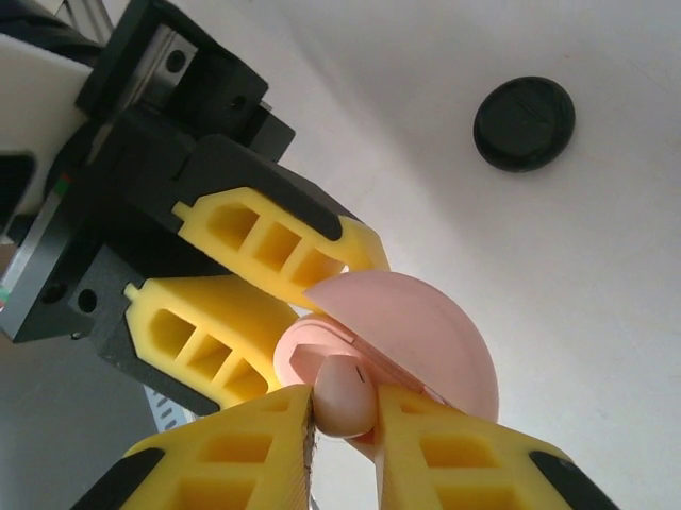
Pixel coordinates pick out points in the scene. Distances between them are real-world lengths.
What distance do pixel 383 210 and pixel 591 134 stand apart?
12.1 centimetres

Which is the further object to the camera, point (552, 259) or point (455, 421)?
point (552, 259)

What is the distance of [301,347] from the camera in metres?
0.091

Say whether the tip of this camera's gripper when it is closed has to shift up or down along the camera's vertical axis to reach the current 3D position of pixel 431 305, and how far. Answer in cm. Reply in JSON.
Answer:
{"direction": "up", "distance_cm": 2.3}

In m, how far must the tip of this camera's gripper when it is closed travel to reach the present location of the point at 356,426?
0.014

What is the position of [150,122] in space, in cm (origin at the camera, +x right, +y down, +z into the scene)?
(-4.3, -3.0, 9.5)

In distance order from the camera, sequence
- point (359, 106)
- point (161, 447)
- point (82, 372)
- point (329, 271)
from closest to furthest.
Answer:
point (161, 447) < point (329, 271) < point (359, 106) < point (82, 372)

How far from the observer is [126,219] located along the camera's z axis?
0.355 ft

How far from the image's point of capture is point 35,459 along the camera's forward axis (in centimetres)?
48.7

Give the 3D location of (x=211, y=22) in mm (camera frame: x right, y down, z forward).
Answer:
(-115, -210, 374)

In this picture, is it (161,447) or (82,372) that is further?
(82,372)

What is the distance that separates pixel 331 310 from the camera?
0.085m

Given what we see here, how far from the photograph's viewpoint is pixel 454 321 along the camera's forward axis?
86 millimetres

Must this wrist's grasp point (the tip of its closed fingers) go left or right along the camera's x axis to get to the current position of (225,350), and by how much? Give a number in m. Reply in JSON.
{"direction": "left", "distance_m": 0.031}

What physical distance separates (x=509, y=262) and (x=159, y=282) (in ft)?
0.617

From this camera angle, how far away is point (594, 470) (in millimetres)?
203

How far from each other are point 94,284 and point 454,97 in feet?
0.730

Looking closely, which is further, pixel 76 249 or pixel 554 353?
pixel 554 353

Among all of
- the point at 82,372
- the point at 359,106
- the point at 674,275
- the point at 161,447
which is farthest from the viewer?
the point at 82,372

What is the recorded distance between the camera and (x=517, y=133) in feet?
0.704

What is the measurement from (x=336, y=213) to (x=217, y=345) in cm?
4.7

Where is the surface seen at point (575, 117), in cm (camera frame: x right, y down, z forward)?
(12.0, -7.0, 20.9)

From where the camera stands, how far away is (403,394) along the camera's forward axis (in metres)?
0.083

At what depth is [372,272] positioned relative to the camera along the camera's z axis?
0.090m

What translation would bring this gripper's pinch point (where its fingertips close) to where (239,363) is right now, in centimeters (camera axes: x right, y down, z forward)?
(-2.6, -0.6, 1.1)

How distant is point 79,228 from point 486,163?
0.683 ft

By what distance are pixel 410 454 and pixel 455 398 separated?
0.021 meters
